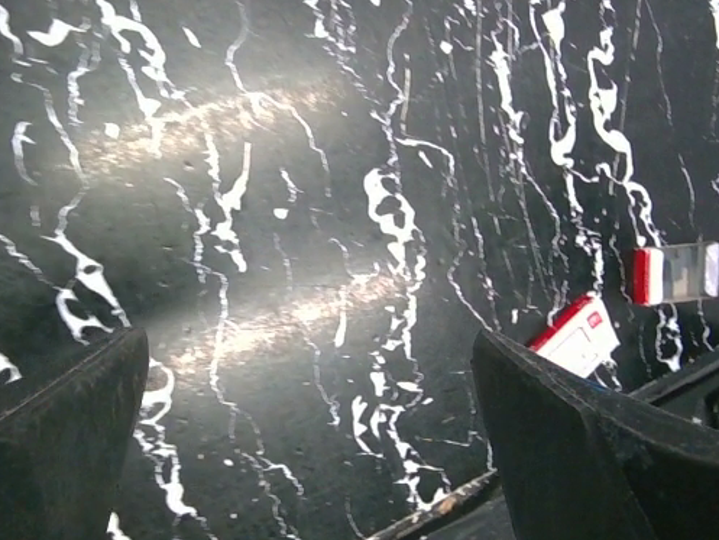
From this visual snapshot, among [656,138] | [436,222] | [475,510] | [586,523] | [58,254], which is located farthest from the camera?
[656,138]

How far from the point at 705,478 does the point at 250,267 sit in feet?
0.792

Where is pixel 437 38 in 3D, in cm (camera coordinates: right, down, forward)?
(4.4, -13.1, 32.4)

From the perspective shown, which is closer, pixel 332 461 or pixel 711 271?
pixel 332 461

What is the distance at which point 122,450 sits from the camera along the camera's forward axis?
0.126 meters

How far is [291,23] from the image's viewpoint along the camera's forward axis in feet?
0.947

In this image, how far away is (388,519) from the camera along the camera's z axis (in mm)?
335

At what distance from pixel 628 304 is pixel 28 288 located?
1.212ft

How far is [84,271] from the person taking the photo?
0.841ft

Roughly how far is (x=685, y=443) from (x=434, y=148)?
267mm

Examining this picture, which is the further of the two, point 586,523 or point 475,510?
point 475,510

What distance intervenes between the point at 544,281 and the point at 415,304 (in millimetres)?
94

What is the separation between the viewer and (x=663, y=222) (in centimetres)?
40.9

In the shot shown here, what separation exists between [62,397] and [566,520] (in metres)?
0.094

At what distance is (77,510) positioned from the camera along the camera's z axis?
9.8 cm

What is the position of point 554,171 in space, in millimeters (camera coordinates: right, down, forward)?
(122, -62, 366)

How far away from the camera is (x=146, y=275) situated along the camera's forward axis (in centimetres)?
26.8

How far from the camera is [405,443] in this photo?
336 mm

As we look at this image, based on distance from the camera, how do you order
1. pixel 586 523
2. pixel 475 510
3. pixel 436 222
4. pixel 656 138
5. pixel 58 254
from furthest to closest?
pixel 656 138 > pixel 475 510 > pixel 436 222 > pixel 58 254 > pixel 586 523

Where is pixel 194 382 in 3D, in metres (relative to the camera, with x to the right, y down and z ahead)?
(-0.084, 0.057, 0.281)

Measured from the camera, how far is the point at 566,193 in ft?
1.217

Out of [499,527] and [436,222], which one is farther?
[499,527]

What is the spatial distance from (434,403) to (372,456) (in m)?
0.049
